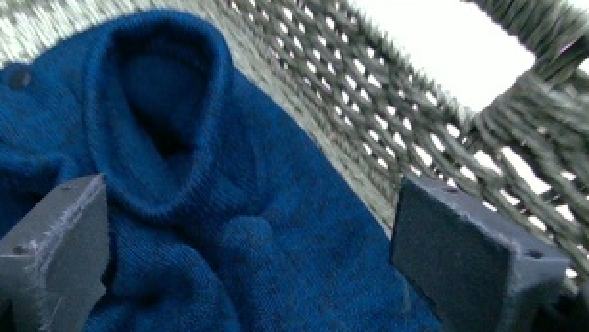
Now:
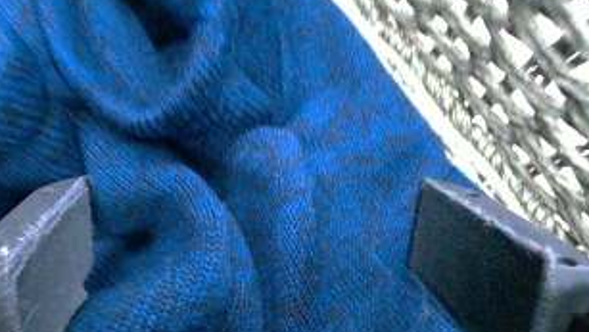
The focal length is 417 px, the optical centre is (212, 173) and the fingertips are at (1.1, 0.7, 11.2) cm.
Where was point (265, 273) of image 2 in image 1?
[246, 326]
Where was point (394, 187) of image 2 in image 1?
[345, 258]
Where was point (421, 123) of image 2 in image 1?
[363, 210]
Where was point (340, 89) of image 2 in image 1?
[301, 185]
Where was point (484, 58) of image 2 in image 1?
[405, 160]
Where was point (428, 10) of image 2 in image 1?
[364, 126]
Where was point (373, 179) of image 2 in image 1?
[329, 253]
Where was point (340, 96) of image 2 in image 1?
[302, 191]
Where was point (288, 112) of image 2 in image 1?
[263, 204]
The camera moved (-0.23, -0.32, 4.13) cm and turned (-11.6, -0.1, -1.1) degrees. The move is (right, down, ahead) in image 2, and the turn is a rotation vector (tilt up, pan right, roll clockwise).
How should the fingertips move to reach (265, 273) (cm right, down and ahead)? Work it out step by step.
Same point in image 1: (246, 326)
Lens distortion: small
With the camera's turn undone = (246, 326) rotated by (11.6, 0.1, 1.1) degrees = (243, 236)
Parallax in y = 236 − 273 = -37 px
Pixels from centre = 236 − 173 = 63 px
Depth = (focal length × move down − pixels from centre × move ahead) / parallax = (417 × (-0.32) − 63 × 4.13) / (-37) = (-133.44 − 260.19) / (-37) = -393.63 / (-37) = 10.6 cm
Right of the camera = (x − centre x) × depth / focal length = (265 − 212) × 10.6 / 417 = 1.3 cm
Down from the camera = (y − centre y) × depth / focal length = (273 − 173) × 10.6 / 417 = 2.5 cm
Offset = (right, down, depth) − fingertips = (1.3, 2.5, 10.6) − (1.1, 0.7, 11.2) = (0.2, 1.8, -0.6) cm
Would closing now pinch that exact spot? maybe
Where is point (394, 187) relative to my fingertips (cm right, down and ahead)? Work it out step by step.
Same point in image 1: (345, 258)
Lens distortion: small
With the camera's turn undone = (345, 258) rotated by (11.6, 0.1, 1.1) degrees = (342, 175)
Parallax in x = 342 − 394 = -52 px
Pixels from centre = 342 − 212 = 130 px
Depth = (focal length × move right − pixels from centre × move ahead) / parallax = (417 × (-0.23) − 130 × 4.13) / (-52) = (-95.91 − 536.9) / (-52) = -632.81 / (-52) = 12.2 cm
Right of the camera = (x − centre x) × depth / focal length = (394 − 212) × 12.2 / 417 = 5.3 cm
Down from the camera = (y − centre y) × depth / focal length = (187 − 173) × 12.2 / 417 = 0.4 cm
Offset = (right, down, depth) − fingertips = (5.3, 0.4, 12.2) − (1.1, 0.7, 11.2) = (4.2, -0.3, 1.0) cm
Would closing now pinch that exact spot? maybe
